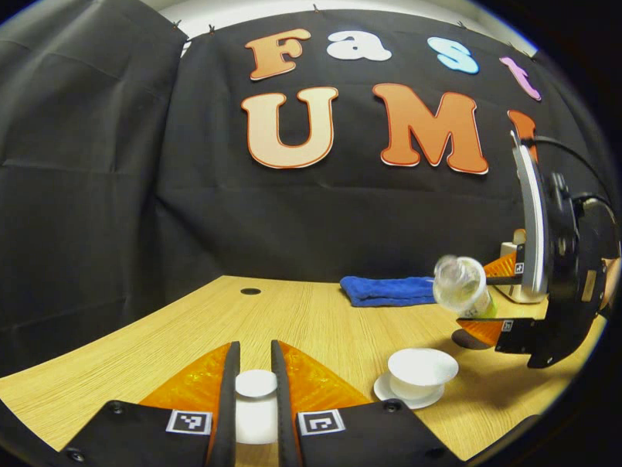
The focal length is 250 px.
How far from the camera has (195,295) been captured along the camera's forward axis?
0.60 metres

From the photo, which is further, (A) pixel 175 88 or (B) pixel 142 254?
(A) pixel 175 88

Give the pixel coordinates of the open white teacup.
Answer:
[422,368]

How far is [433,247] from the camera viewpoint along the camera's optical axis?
28.87 inches

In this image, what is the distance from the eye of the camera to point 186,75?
77.3 centimetres

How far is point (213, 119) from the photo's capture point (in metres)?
0.79

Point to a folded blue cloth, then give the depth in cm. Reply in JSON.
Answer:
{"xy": [387, 291], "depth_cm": 62.6}

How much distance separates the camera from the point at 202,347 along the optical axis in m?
0.34

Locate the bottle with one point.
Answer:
(460, 282)

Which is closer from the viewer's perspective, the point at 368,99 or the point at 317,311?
the point at 317,311

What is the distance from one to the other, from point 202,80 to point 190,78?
0.234 feet

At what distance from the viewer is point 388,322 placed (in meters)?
0.52

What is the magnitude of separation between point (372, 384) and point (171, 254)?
825 millimetres

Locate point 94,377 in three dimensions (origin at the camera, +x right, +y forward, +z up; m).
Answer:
(-0.263, 0.172, -0.220)

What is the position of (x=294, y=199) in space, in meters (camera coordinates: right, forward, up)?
(-0.049, 0.775, 0.123)

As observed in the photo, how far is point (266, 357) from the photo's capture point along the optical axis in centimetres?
35.0

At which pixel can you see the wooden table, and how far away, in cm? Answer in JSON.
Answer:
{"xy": [299, 319], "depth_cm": 52.0}

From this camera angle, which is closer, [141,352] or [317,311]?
[141,352]

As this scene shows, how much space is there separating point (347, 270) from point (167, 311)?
0.54 meters

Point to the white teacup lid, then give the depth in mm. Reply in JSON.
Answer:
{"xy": [256, 413], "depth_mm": 77}

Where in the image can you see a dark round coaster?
(467, 339)

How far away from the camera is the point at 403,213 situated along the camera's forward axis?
73.4 centimetres

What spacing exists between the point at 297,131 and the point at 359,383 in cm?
78.6
